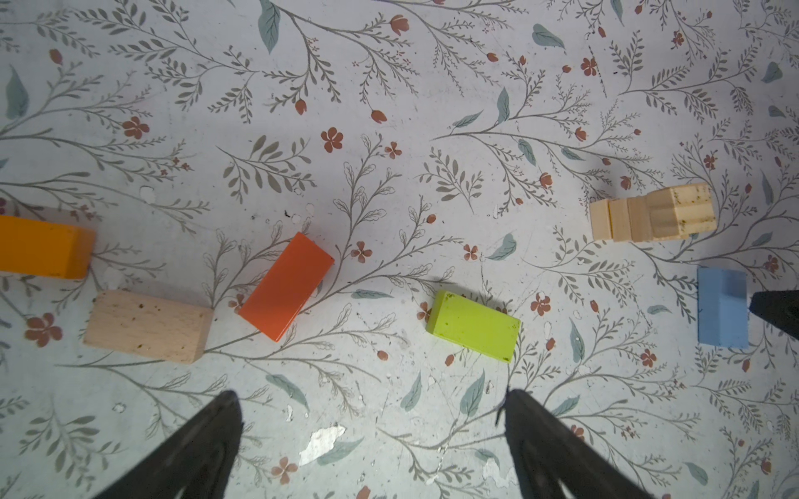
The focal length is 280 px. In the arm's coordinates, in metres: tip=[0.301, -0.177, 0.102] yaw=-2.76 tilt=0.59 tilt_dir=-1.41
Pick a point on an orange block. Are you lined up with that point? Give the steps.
Orange block: at (273, 305)
Spot straight below the gripper: (353, 342)
Gap right in the image ≈ -0.051 m
Gap up in the image ≈ 0.026 m
Image right, in the arm's axes = (cos(yaw), sin(yaw)) = (cos(-2.76), sin(-2.76)) = (-0.928, -0.372)
Image up, in the arm's axes = (-sin(yaw), cos(yaw)) = (0.372, -0.928)
Move = gap right × image right + gap up × image up = -0.051 × (-0.928, -0.372) + 0.026 × (0.372, -0.928) = (0.057, -0.005) m
Target = tip + move = (0.301, -0.177) + (0.057, -0.005) = (0.358, -0.182) m
Length of the move = √(0.057² + (-0.005)²) = 0.057 m
Lined up (within 0.02 m)? 0.057 ≥ 0.02, so no
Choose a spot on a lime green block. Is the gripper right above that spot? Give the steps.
Lime green block: at (475, 326)
Spot straight below the gripper: (353, 342)
Gap right in the image ≈ 0.083 m
Gap up in the image ≈ 0.010 m
Image right, in the arm's axes = (cos(yaw), sin(yaw)) = (cos(-2.76), sin(-2.76)) = (-0.928, -0.372)
Image up, in the arm's axes = (-sin(yaw), cos(yaw)) = (0.372, -0.928)
Move = gap right × image right + gap up × image up = 0.083 × (-0.928, -0.372) + 0.010 × (0.372, -0.928) = (-0.073, -0.040) m
Target = tip + move = (0.301, -0.177) + (-0.073, -0.040) = (0.228, -0.217) m
Length of the move = √((-0.073)² + (-0.040)²) = 0.083 m
Lined up (within 0.02 m)? 0.083 ≥ 0.02, so no
